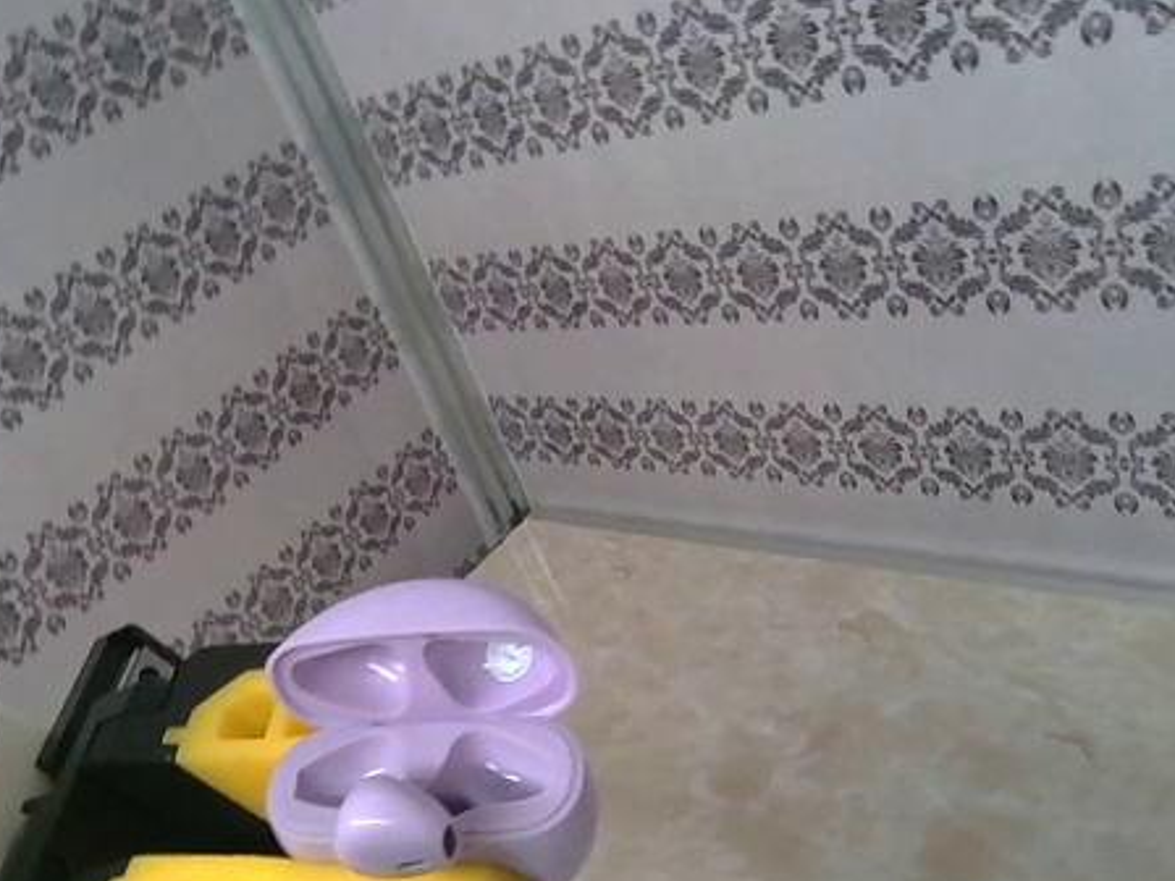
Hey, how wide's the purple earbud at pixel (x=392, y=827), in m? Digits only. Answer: 0.015
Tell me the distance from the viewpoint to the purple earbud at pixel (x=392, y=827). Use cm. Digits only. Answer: 13.2
